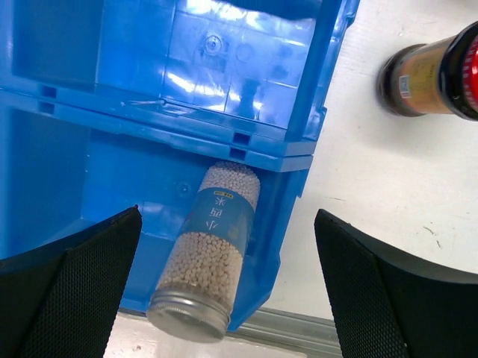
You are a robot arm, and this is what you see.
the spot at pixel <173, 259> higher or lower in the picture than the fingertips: lower
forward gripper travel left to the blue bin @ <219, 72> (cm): 19.0
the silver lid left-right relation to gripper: left
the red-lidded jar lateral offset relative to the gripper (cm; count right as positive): 14.5
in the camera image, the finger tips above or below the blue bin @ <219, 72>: below
